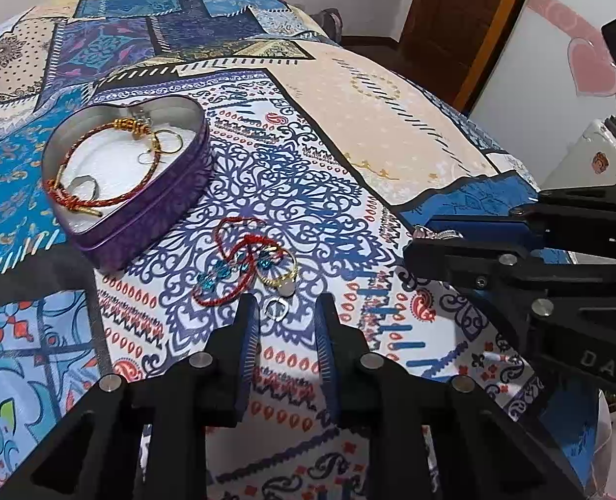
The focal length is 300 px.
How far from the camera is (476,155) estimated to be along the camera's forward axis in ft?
0.83

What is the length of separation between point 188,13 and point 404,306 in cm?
68.7

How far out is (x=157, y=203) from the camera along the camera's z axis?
12.2 centimetres

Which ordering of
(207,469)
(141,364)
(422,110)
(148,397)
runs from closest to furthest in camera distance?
(148,397) → (207,469) → (141,364) → (422,110)

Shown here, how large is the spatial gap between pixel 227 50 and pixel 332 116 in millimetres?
156

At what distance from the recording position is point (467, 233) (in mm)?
123

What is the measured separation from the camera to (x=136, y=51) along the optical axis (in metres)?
0.33

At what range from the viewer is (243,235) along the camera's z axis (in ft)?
0.47

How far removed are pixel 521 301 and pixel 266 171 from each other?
149 mm

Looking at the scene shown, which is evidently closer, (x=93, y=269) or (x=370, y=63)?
(x=93, y=269)

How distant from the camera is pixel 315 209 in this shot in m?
0.16

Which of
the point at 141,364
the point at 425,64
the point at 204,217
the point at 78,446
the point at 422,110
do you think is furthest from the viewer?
the point at 425,64

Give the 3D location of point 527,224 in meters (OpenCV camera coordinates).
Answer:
(0.096, -0.009, 0.105)

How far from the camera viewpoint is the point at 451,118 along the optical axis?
0.28 meters

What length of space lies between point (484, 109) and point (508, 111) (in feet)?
0.40

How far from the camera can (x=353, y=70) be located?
0.29 m

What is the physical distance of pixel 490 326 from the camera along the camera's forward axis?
0.394 ft

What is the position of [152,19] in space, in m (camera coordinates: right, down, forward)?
(-0.309, -0.464, 0.415)

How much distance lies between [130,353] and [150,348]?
1.1cm

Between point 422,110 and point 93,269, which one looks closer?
point 93,269

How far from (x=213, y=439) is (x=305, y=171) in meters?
0.15

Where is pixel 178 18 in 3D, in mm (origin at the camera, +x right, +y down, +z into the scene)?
(-259, -470, 439)

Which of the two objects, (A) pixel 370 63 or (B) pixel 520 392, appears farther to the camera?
(A) pixel 370 63
